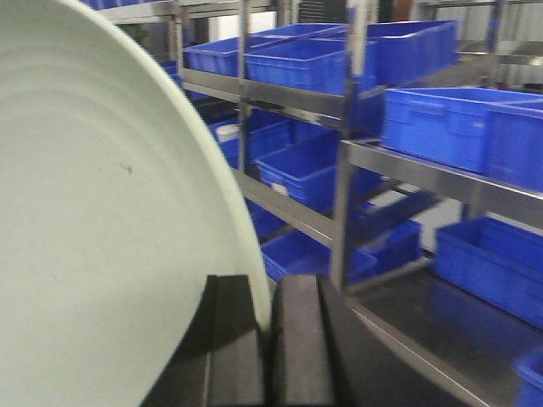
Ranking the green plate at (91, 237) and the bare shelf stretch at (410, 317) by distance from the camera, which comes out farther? bare shelf stretch
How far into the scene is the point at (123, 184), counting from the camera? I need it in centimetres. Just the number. 14.9
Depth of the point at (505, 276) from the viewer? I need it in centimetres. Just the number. 136.3
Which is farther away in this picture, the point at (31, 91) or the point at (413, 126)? point at (413, 126)
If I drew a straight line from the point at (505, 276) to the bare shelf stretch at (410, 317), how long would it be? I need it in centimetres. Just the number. 30.7
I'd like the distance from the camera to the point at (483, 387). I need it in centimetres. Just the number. 114.9
